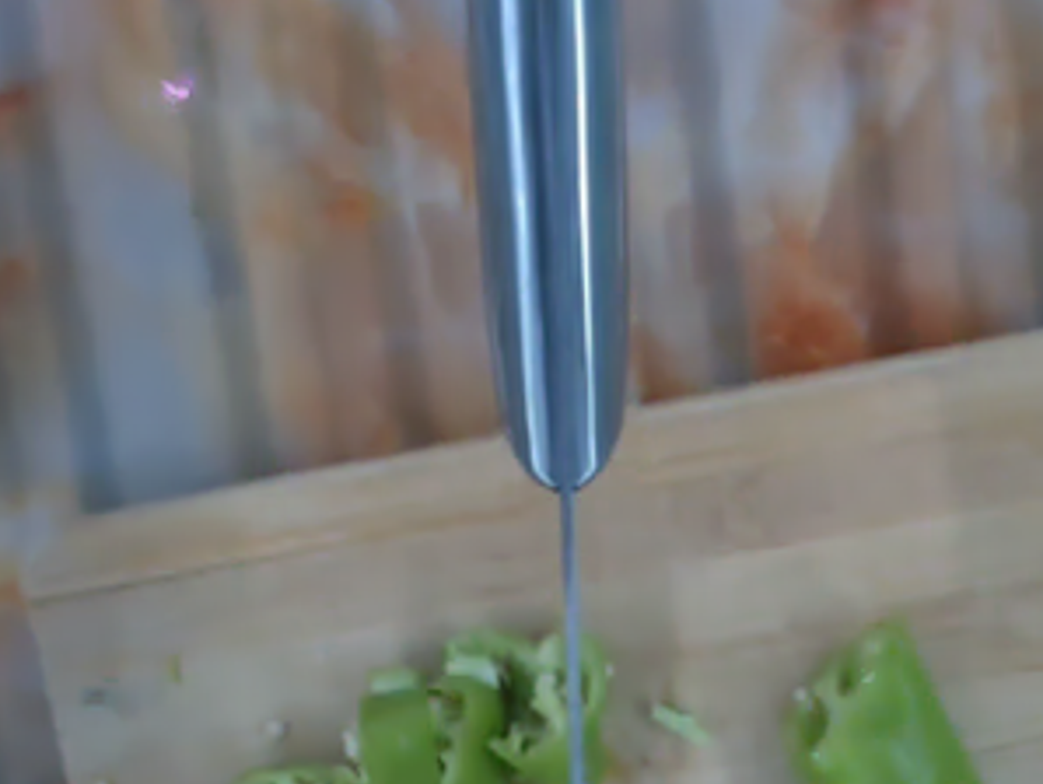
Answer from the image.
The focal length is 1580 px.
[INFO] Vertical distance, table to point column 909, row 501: 1.6 centimeters.
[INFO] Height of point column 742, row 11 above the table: 0.0 centimeters.
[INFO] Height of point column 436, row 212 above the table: 0.0 centimeters.
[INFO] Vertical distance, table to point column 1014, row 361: 1.6 centimeters.
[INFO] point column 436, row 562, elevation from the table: 1.6 centimeters.
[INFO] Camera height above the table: 39.1 centimeters.
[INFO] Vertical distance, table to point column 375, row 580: 1.6 centimeters.
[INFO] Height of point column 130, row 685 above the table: 1.7 centimeters.
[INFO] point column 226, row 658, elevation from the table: 1.7 centimeters.
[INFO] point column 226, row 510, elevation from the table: 1.6 centimeters.
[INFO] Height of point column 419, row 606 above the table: 1.6 centimeters.
